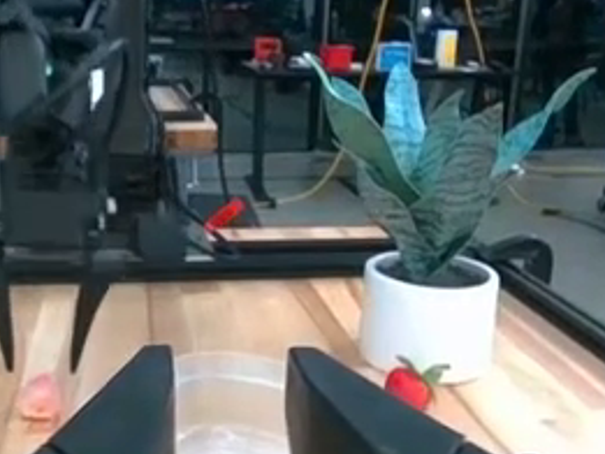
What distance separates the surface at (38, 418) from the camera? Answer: Roughly 47.6 centimetres.
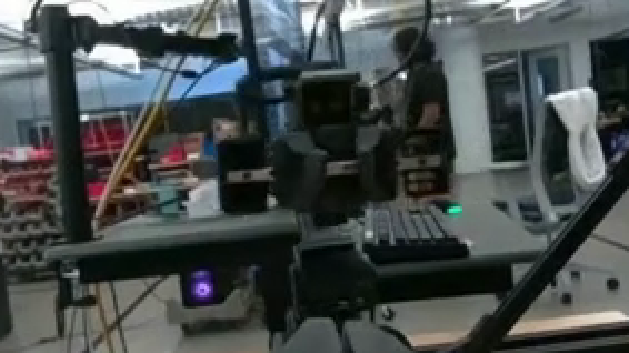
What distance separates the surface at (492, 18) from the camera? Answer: Roughly 479.9 centimetres.
